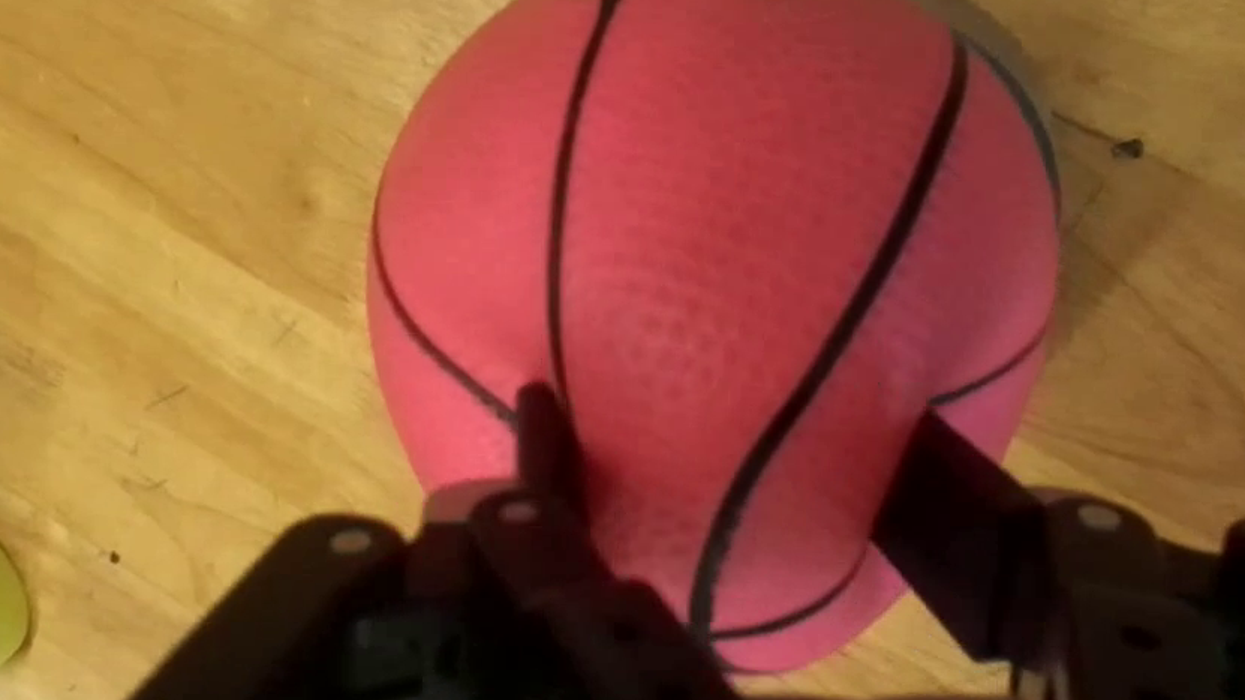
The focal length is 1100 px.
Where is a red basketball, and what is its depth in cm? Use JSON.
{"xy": [715, 225], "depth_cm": 14.3}
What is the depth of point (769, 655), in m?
0.162
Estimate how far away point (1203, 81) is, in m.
0.240
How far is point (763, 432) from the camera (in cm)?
14.2
